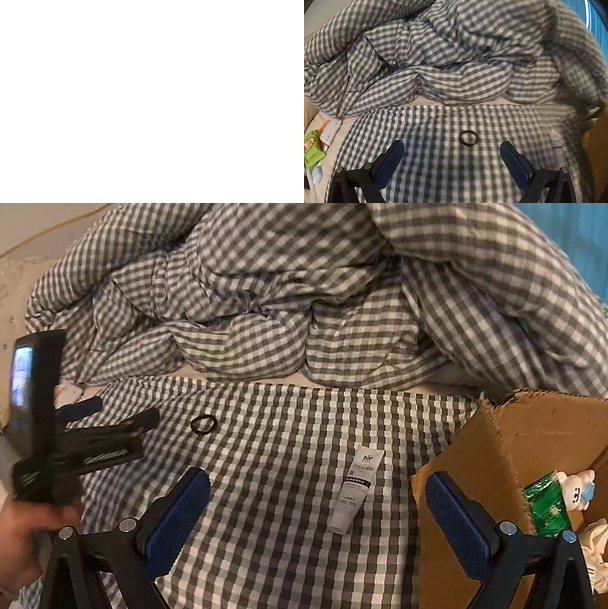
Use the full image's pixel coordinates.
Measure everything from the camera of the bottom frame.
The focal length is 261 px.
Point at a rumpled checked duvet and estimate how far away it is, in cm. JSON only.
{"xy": [319, 282], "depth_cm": 31.5}
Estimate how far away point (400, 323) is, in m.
0.33
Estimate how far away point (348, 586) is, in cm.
19.3
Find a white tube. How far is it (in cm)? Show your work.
Position in the image: (358, 490)
Edge pixels: (341, 484), (366, 496)
Span in pixels = sqrt((366 - 341)**2 + (496 - 484)**2) = 28 px
True span ~ 2.9 cm
Distance = focal length * true span / span in pixels = 261 * 2.9 / 28 = 27.0 cm
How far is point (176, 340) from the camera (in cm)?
39.7
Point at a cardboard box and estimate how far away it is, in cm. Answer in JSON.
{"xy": [462, 462], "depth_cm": 16.3}
